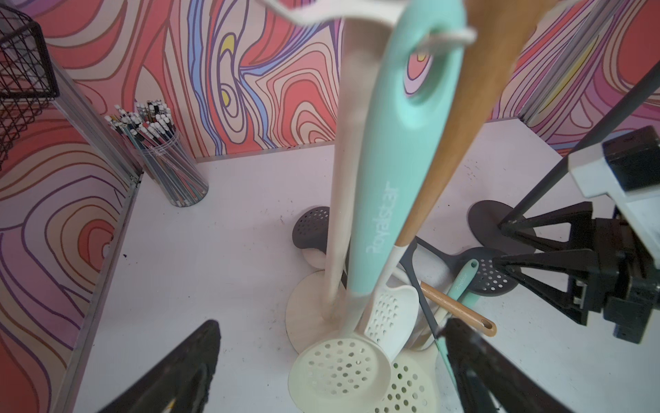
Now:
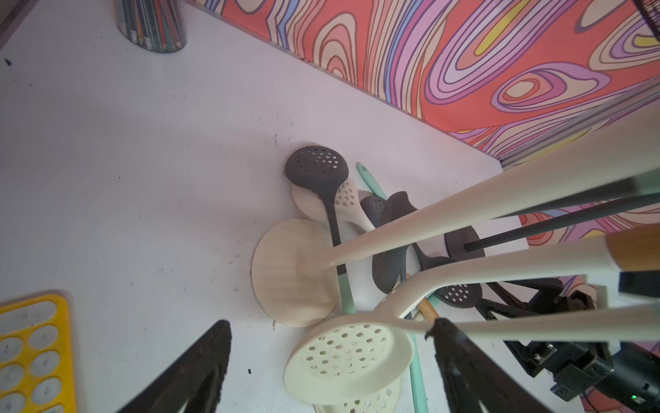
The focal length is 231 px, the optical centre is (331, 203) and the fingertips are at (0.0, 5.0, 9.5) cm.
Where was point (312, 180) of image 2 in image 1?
[310, 240]
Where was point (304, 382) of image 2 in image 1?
[321, 406]
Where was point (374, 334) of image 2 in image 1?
[352, 348]
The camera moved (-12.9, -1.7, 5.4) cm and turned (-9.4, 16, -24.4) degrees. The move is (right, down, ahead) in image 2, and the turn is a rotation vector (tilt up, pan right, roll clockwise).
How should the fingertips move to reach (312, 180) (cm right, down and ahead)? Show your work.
In image 1: (310, 240)
Lens distortion: small
Without the rotation = (310, 240) rotated by (9.4, -16, 24.4) degrees = (237, 177)
Shift in x = 237 - 312 = -75 px
Pixels from centre = 237 - 331 = -94 px
Depth = (focal length * move right - pixels from centre * move ahead) / shift = (231 * (-12.9) - (-94) * 5.4) / (-75) = (-2979.9 - (-507.6)) / (-75) = -2472.3 / (-75) = 33.0 cm
Right of the camera ≈ -2.7 cm
Down from the camera ≈ -3.0 cm
Offset = (right, down, depth) - fingertips = (-2.7, -3.0, 33.0) - (0.0, 5.0, 9.5) = (-2.7, -8.0, 23.5) cm
Is that point where the fingertips would close? no
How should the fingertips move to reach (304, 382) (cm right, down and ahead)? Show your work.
In image 1: (321, 406)
Lens distortion: small
Without the rotation = (321, 406) rotated by (9.4, -16, 24.4) degrees = (185, 329)
Shift in x = 185 - 304 = -119 px
Pixels from centre = 185 - 331 = -146 px
Depth = (focal length * move right - pixels from centre * move ahead) / shift = (231 * (-12.9) - (-146) * 5.4) / (-119) = (-2979.9 - (-788.4)) / (-119) = -2191.5 / (-119) = 18.4 cm
Right of the camera ≈ -2.1 cm
Down from the camera ≈ 13.4 cm
Offset = (right, down, depth) - fingertips = (-2.1, 13.4, 18.4) - (0.0, 5.0, 9.5) = (-2.1, 8.4, 8.9) cm
Is that point where the fingertips would close? no
